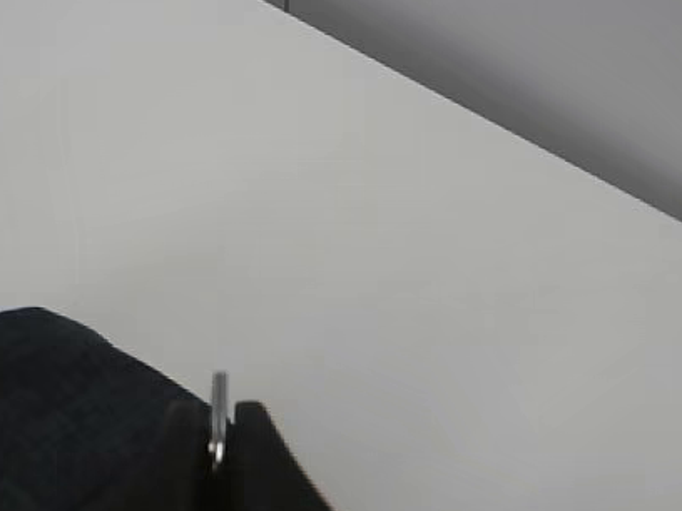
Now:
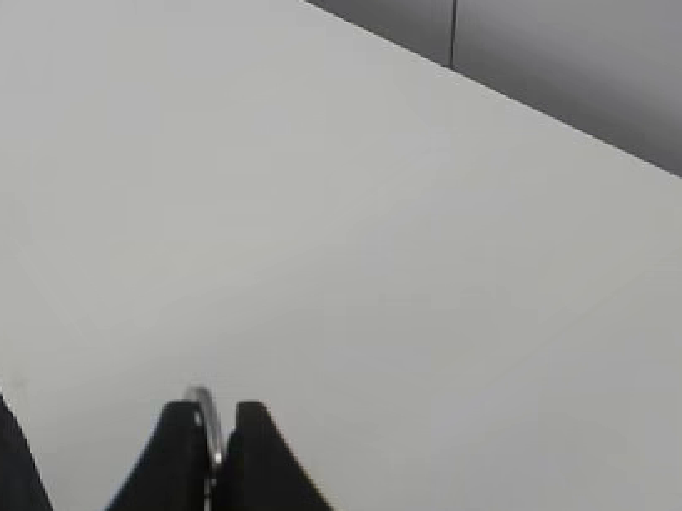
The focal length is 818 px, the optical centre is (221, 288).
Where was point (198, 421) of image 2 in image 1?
on the gripper
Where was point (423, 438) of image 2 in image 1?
[271, 384]
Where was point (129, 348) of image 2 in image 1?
out of view
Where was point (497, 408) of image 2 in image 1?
[341, 354]
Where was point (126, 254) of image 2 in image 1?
out of view
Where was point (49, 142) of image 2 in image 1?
out of view
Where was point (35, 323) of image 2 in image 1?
out of view
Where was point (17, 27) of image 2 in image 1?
out of view
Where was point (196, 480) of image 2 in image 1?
on the gripper
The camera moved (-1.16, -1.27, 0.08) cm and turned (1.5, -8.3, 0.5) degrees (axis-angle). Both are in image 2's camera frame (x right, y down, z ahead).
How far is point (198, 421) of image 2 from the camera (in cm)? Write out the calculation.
Match in image 1: it moves with the camera, so can't triangulate
Depth ≈ 11.2 cm
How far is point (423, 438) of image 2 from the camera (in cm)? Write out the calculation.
Match in image 1: (271, 384)
Lens distortion: small
Corrected for the turn = (271, 384) rotated by (-1.5, 8.3, -0.5) degrees = (393, 407)
Disparity in y = 407 − 438 = -31 px
Pixels from centre = 407 − 288 = 119 px
Depth = (focal length × move down − pixels from centre × move ahead) / disparity = (818 × (-1.27) − 119 × 0.08) / (-31) = (-1038.86 − 9.52) / (-31) = -1048.38 / (-31) = 33.8 cm
